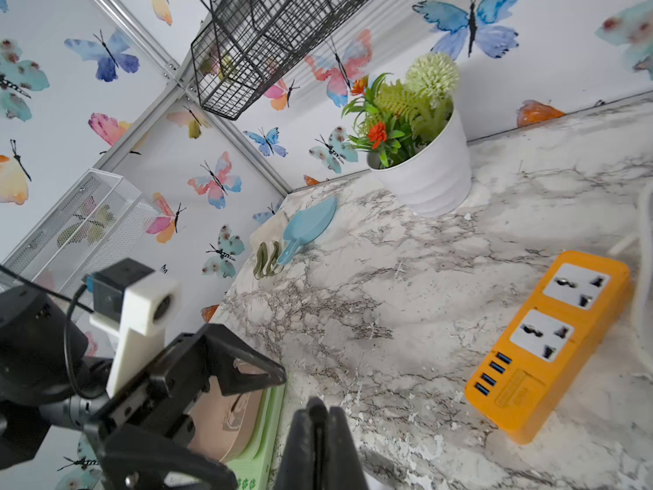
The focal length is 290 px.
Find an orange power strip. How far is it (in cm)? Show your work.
Pixel: (521, 380)
Edge pixels: (492, 421), (607, 258)
Apparent size = sqrt((607 - 492)^2 + (421 - 258)^2) = 199 px
Real size: about 15.7 cm
Depth = focal length * real size / apparent size = 290 * 15.7 / 199 = 22.9 cm
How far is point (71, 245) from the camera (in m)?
0.65
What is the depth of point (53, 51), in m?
0.62
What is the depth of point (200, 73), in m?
0.71
